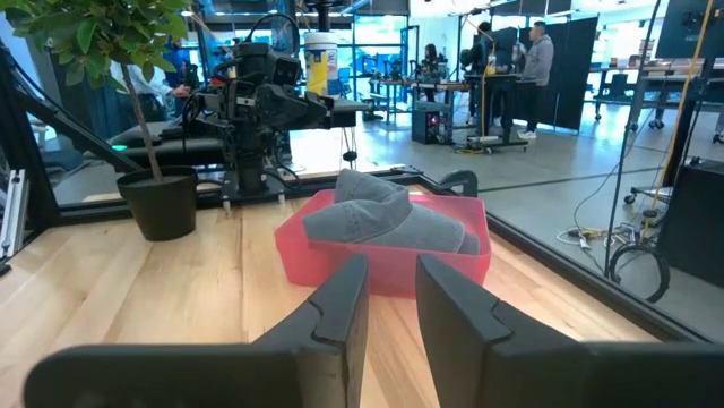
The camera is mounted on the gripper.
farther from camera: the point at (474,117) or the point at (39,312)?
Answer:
the point at (474,117)
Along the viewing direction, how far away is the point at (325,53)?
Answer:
121 cm
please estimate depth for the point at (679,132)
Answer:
228 cm
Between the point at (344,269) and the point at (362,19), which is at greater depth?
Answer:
the point at (362,19)
